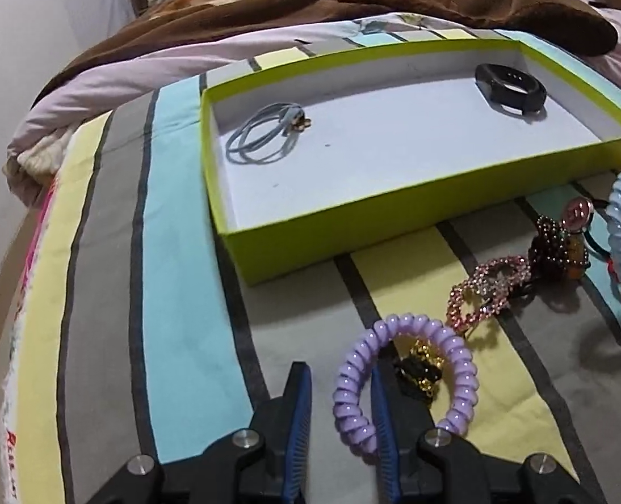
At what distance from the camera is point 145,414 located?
12.1 cm

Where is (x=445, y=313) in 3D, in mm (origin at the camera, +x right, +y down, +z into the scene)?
(55, 25, 132)

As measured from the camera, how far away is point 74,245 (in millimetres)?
192

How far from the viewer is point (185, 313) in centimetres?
14.9

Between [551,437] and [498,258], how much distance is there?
0.083 meters

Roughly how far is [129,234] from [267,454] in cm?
16.0

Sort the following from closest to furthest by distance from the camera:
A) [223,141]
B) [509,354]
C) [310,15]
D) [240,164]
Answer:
[509,354]
[240,164]
[223,141]
[310,15]

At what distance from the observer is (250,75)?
220 millimetres

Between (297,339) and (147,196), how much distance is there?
0.465ft

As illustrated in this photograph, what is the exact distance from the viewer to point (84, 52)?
516mm

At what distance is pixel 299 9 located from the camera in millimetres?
597

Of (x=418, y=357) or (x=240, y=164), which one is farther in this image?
(x=240, y=164)

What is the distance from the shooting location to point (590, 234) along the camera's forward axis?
142mm

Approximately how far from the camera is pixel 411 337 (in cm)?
12.4

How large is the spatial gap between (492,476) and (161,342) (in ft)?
0.447

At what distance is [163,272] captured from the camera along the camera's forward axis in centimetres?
16.6

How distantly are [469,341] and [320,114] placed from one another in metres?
0.175

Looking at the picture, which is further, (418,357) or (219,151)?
(219,151)

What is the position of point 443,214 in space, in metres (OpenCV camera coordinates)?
(0.061, -0.018, 0.153)

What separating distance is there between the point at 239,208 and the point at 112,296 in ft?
0.271

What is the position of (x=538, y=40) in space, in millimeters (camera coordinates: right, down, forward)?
(281, -283, 316)

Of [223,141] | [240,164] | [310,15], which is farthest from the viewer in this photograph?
[310,15]

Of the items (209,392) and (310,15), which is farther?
(310,15)
